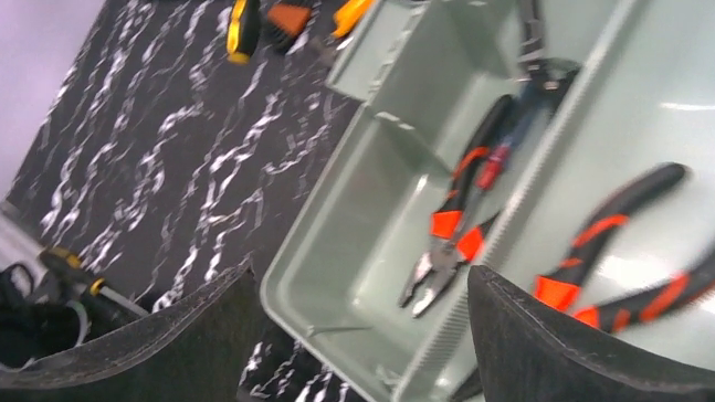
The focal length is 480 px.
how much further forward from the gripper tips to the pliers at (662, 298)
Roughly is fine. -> The approach-axis offset between the TCP and the pliers at (662, 298) is 2 cm.
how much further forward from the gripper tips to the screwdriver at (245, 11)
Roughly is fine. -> The approach-axis offset between the TCP and the screwdriver at (245, 11) is 30 cm.
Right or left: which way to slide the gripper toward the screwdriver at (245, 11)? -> The screwdriver at (245, 11) lies to the gripper's left.
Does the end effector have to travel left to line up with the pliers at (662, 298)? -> no
